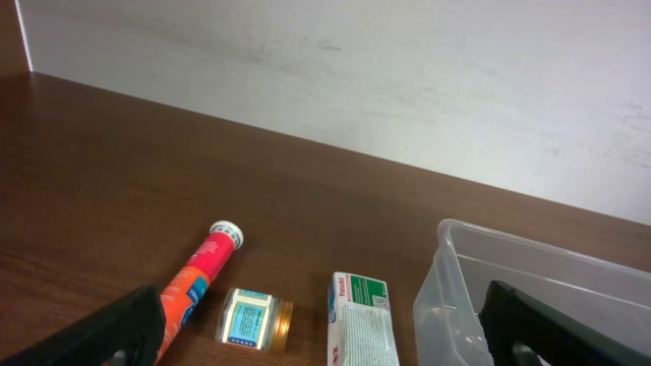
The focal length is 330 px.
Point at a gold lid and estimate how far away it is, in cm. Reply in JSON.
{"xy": [281, 326], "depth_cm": 23.9}
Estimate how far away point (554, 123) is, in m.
0.575
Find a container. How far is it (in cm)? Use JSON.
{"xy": [256, 313], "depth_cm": 23.9}
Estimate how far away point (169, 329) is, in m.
0.227
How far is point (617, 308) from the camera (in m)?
0.305
